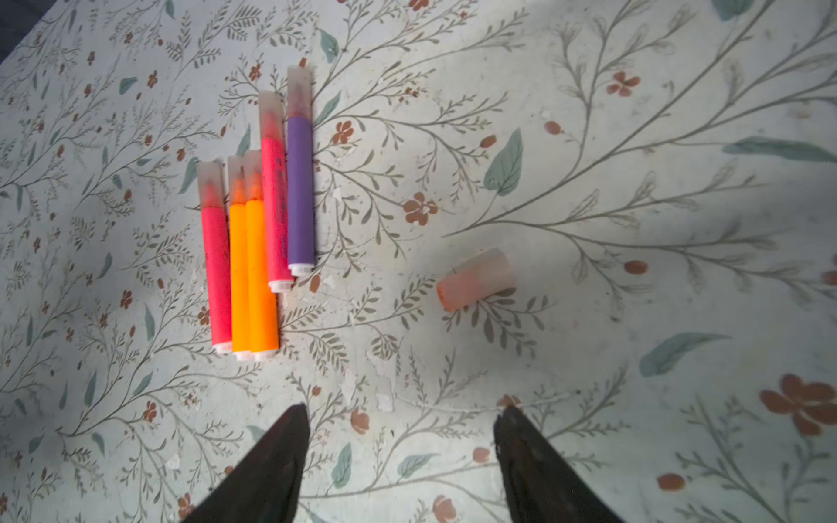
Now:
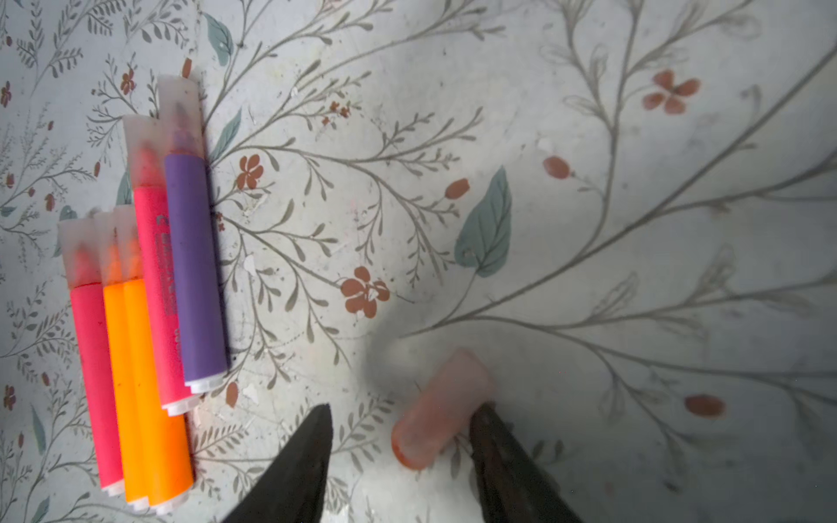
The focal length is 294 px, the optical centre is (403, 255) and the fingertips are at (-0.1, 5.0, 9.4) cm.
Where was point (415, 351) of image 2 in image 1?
[452, 245]
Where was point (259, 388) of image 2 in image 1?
[336, 278]
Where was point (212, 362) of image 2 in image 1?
[307, 255]
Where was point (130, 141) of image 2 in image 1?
[260, 108]
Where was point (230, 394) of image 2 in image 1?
[313, 283]
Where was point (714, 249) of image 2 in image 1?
[644, 173]
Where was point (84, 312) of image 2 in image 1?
[210, 224]
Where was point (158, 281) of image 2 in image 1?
[274, 199]
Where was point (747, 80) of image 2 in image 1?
[666, 78]
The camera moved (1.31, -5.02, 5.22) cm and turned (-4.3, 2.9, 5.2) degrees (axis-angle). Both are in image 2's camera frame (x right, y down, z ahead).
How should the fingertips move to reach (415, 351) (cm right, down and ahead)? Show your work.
Match in image 1: (452, 245)
Lens distortion: small
With the camera's turn undone = (452, 245) rotated by (4.3, -2.9, -5.2) degrees = (435, 219)
Shift in y = 219 - 351 = -132 px
Pixels from centre = 219 - 255 = -36 px
Depth = (focal length * move down - pixels from centre * move ahead) / shift = (294 * (-5.02) - (-36) * 5.22) / (-132) = (-1475.88 - (-187.92)) / (-132) = -1287.96 / (-132) = 9.8 cm
Right of the camera ~ 0.4 cm
Down from the camera ~ 3.0 cm
From the fingertips = (right, down, depth) - fingertips = (0.4, 3.0, 9.8) - (-0.1, 5.0, 9.4) = (0.5, -2.0, 0.4) cm
Is that point where the fingertips would close? maybe
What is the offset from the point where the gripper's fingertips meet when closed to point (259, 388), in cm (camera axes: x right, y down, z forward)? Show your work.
Match in image 1: (336, 278)
Lens distortion: small
With the camera's turn undone = (336, 278) rotated by (4.3, -2.9, -5.2) degrees = (322, 263)
Shift in y = 263 - 388 = -125 px
Pixels from centre = 263 - 255 = 8 px
Depth = (focal length * move down - pixels from centre * move ahead) / shift = (294 * (-5.02) - 8 * 5.22) / (-125) = (-1475.88 - 41.76) / (-125) = -1517.64 / (-125) = 12.1 cm
Right of the camera ~ -6.0 cm
Down from the camera ~ 5.2 cm
From the fingertips = (right, down, depth) - fingertips = (-6.0, 5.2, 12.1) - (-0.1, 5.0, 9.4) = (-5.9, 0.2, 2.7) cm
Is that point where the fingertips would close? no
